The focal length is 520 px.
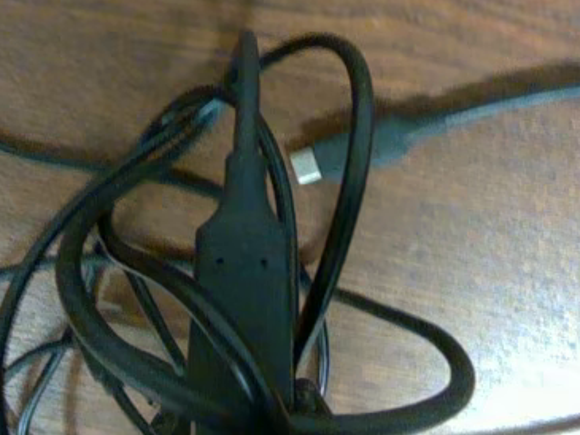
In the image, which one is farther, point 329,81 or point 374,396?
point 374,396

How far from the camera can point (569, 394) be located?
15.8 centimetres

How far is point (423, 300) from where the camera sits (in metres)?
0.15

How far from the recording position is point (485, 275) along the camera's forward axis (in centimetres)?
14.9

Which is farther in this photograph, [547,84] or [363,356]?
[363,356]

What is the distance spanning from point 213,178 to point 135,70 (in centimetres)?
3.7

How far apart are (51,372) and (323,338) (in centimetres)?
9.0

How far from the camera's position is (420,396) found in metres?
0.16

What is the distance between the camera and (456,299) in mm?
152

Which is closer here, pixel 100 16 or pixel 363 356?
pixel 100 16

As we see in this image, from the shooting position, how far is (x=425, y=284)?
0.497 ft

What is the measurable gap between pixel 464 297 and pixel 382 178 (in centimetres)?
4.3

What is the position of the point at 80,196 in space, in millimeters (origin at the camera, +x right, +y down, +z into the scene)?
(-58, -6, 140)

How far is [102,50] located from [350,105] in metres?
0.07

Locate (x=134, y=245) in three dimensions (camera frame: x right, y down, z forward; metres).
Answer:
(-0.047, 0.008, 0.153)

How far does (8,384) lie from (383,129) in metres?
0.15

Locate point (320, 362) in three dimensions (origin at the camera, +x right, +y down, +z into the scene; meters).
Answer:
(0.009, 0.044, 0.158)

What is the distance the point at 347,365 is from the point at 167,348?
0.182 ft

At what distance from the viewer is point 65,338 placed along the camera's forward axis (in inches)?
6.36

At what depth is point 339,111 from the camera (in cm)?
14.0

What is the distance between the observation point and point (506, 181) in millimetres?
142
